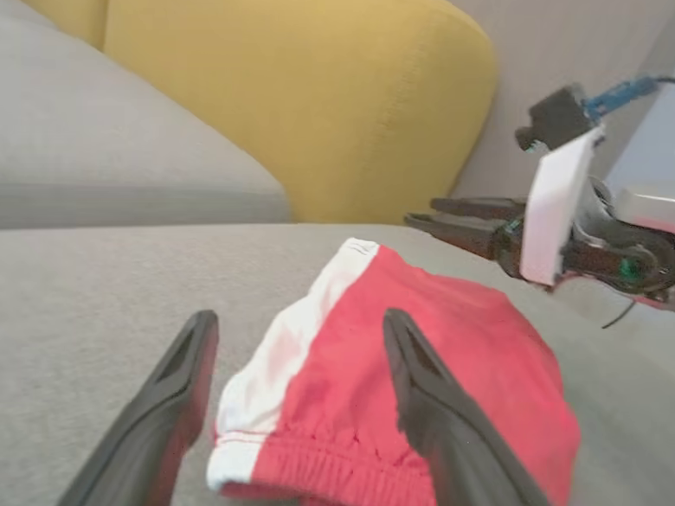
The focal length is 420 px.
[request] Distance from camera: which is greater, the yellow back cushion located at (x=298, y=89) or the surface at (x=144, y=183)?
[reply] The yellow back cushion located at (x=298, y=89).
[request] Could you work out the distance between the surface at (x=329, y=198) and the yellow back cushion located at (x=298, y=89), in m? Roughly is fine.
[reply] About 0.19 m.
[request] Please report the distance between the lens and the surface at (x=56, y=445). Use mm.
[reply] About 143 mm.
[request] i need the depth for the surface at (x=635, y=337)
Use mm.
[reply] About 926 mm.
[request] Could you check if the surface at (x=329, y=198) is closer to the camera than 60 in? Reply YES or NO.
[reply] YES.
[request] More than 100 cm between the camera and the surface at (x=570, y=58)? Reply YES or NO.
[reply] NO.
